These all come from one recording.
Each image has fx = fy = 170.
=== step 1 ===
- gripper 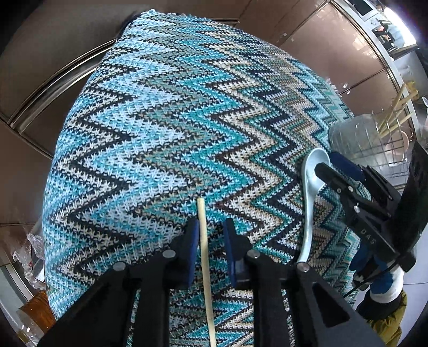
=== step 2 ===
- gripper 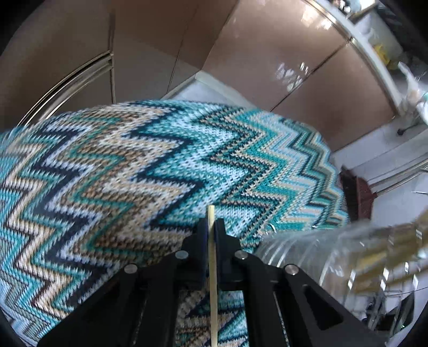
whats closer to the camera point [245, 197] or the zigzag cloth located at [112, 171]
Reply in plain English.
The zigzag cloth located at [112, 171] is in front.

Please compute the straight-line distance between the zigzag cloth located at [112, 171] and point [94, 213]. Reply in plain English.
About 0.034 m, straight-line.

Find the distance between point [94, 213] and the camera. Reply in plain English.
Maybe 0.095 m.

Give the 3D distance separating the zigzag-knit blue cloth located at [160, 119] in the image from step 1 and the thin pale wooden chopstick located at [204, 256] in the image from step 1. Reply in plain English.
approx 0.114 m

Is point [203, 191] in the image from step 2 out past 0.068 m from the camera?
yes

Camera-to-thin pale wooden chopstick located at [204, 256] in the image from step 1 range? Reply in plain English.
Maybe 0.116 m.

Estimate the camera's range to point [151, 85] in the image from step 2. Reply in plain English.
Approximately 0.453 m.

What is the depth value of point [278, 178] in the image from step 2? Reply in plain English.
0.175 m, roughly.

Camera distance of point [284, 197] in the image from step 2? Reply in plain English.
The camera is 0.172 m from point [284, 197] in the image from step 2.

